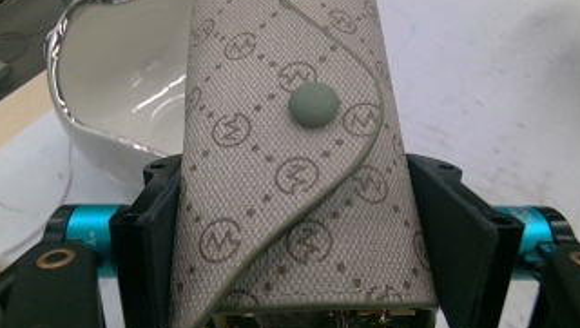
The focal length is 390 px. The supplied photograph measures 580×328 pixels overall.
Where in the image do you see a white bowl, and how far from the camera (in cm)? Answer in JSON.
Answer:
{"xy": [120, 78], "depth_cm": 24.0}

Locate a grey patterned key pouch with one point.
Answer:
[290,156]

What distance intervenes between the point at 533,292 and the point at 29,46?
1.625 metres

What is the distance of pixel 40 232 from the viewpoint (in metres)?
0.240

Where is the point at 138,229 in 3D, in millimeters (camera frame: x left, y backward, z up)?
(27, -67, -11)

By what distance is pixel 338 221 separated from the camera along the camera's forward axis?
7.9 cm

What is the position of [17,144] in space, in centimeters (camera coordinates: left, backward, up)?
(20.9, -28.8, 1.6)

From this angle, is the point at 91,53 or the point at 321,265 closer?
the point at 321,265

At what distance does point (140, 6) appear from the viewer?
22.1cm

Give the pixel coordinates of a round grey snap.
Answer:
[314,106]

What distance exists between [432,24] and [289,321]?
0.360 m

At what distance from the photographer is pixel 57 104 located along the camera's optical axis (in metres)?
0.187

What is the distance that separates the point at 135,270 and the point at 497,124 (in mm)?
295

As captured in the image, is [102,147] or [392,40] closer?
[102,147]

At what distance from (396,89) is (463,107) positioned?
0.051m

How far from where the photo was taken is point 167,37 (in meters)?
0.250

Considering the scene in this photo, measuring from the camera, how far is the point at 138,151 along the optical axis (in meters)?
0.175

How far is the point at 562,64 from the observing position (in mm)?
335

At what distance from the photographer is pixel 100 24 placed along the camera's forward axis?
210 millimetres
